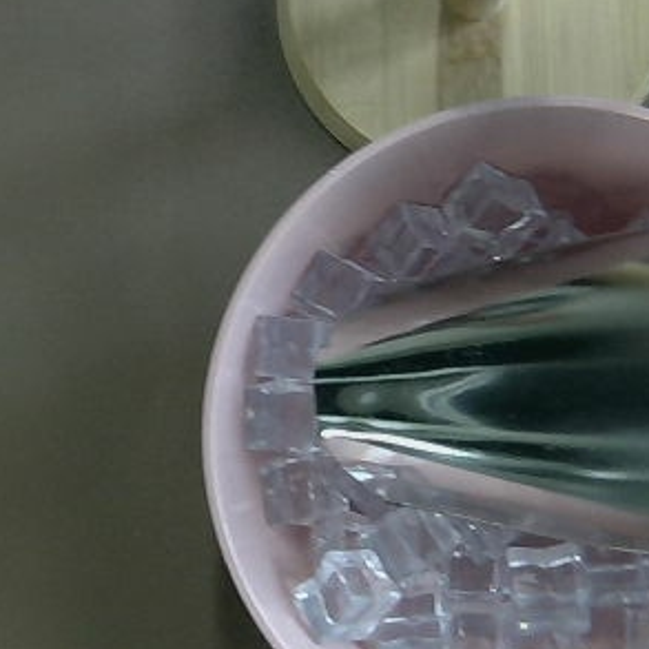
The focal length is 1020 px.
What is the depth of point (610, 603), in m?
0.33
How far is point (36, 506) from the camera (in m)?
0.40
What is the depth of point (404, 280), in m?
0.34
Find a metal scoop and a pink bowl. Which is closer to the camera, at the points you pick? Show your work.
Metal scoop: pixel (647, 388), depth: about 27.8 cm
Pink bowl: pixel (603, 160), depth: about 31.8 cm
Compare the depths: 27.8 < 31.8
Answer: metal scoop
